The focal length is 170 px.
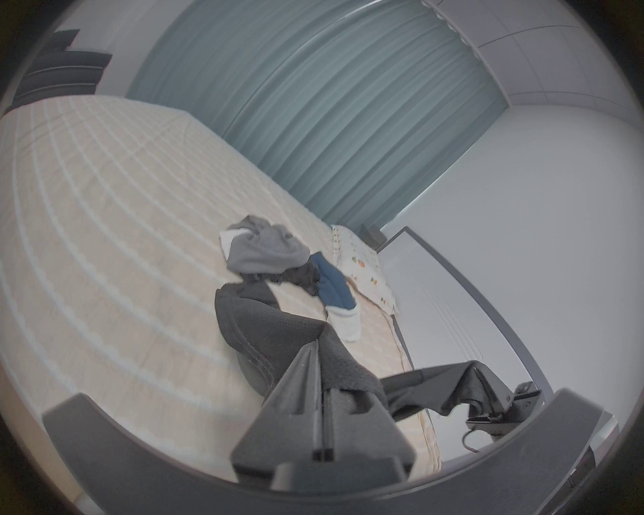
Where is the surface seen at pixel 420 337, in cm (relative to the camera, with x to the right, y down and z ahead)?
(47.0, 37.8, 70.6)

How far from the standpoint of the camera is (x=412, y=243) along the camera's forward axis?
46.12 inches

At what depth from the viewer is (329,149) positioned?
133.1 centimetres

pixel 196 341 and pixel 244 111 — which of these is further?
pixel 244 111

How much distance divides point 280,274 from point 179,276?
0.247 m

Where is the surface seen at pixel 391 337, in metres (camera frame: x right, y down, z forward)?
(0.336, 0.387, 0.752)

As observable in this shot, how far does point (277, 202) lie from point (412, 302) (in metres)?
0.917

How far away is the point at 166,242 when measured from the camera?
0.934ft

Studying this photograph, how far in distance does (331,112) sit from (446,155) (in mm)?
1157

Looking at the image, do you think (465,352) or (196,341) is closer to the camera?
(196,341)

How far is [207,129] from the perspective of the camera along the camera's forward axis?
93.8 cm

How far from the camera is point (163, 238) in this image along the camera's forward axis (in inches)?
11.19

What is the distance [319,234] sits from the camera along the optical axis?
3.403 feet

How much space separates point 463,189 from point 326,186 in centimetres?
114.3

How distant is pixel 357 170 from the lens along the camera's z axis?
55.98 inches

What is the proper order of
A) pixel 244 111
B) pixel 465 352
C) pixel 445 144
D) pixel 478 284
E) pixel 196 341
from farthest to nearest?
pixel 445 144 > pixel 244 111 > pixel 478 284 > pixel 465 352 > pixel 196 341

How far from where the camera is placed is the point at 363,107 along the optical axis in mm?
1143

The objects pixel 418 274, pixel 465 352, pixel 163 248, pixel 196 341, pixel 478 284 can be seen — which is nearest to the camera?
pixel 196 341

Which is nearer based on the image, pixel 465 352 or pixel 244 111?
pixel 465 352

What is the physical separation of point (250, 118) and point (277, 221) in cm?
118.2

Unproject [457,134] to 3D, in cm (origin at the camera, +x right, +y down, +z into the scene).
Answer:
(132.2, -118.6, 118.8)

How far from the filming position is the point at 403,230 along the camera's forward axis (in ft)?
4.452

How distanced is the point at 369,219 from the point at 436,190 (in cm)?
69.2
